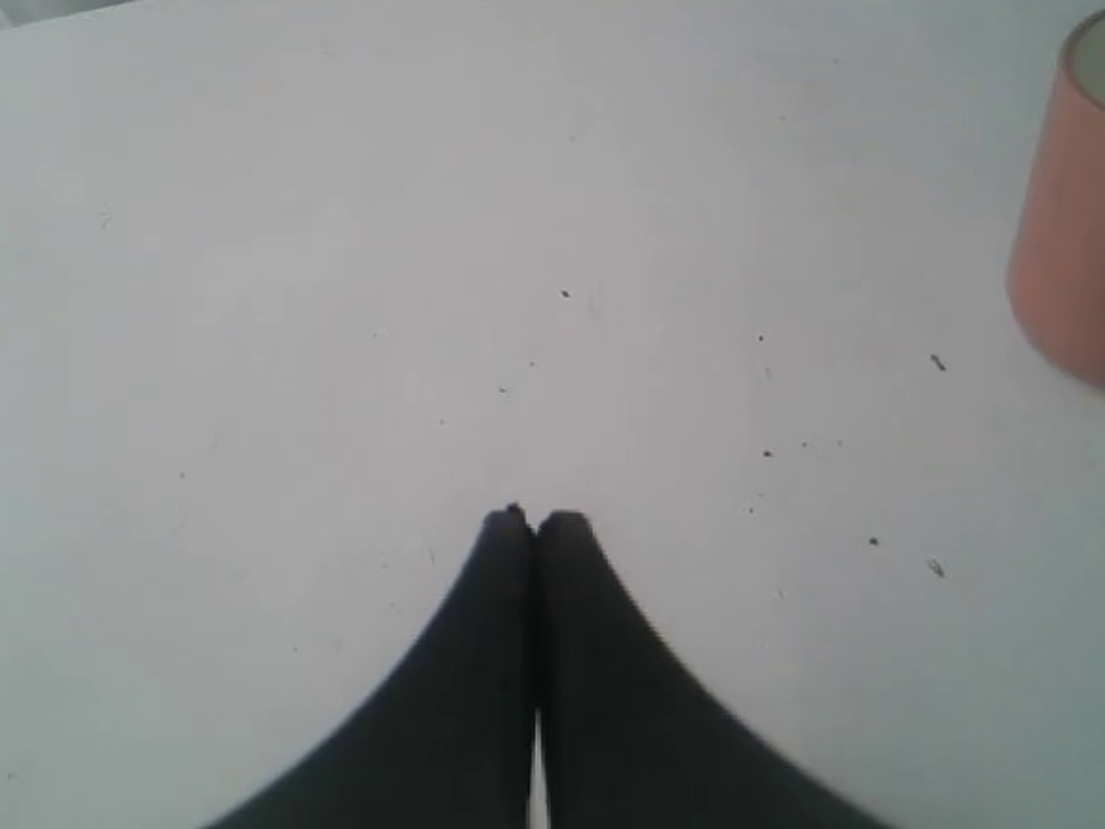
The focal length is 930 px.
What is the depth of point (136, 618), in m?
0.283
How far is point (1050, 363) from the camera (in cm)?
28.3
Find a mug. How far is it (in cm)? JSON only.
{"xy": [1083, 267], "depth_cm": 25.3}
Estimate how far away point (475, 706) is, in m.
0.074
